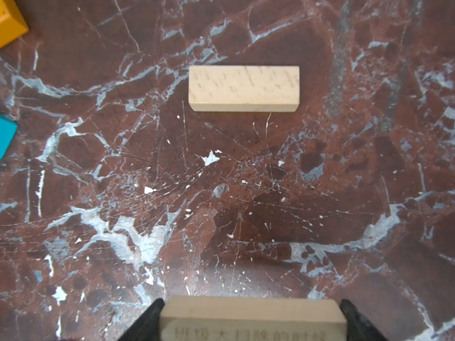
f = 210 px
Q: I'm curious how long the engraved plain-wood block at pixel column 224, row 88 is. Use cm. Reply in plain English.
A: My estimate is 7.4 centimeters.
